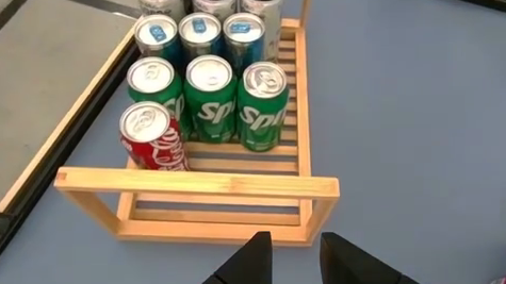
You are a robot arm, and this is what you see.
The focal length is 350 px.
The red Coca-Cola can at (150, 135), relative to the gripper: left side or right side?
Left.
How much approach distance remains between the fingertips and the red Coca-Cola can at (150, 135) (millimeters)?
Approx. 276 millimeters.
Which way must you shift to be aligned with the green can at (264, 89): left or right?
Left.
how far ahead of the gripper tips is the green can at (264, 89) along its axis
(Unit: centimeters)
Approx. 32.4 centimeters.
